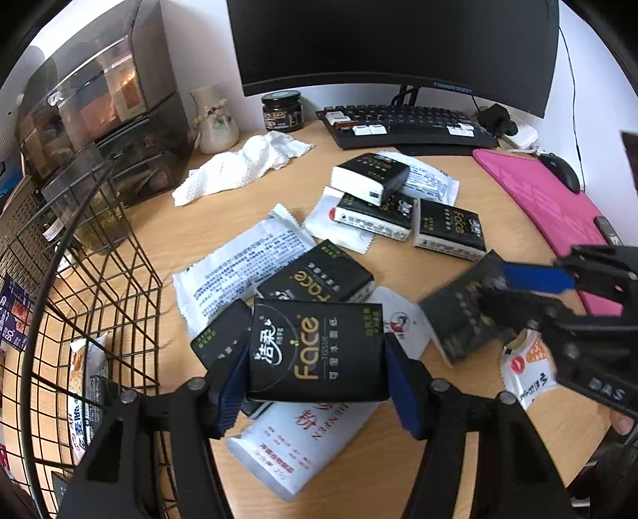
* **extra depth of the dark jar at x=281, y=112 over the crumpled white cloth at x=243, y=164:** 72 millimeters
* **the black tissue pack at x=317, y=351 to the wooden desk at x=471, y=447 straight line:** 123 millimeters
* **depth order the keyboard at x=407, y=126 vs the wooden desk at x=471, y=447 - farther:** The keyboard
* **distance camera to the black tissue pack at x=317, y=351:** 101 millimeters
* **distance from the white sachet at x=307, y=439 to the keyboard at x=407, y=126:** 386 millimeters
* **Euclidean the crumpled white cloth at x=243, y=164–point x=394, y=310:** 220 millimeters
* **distance the dark jar at x=281, y=112 to point x=406, y=256:** 298 millimeters
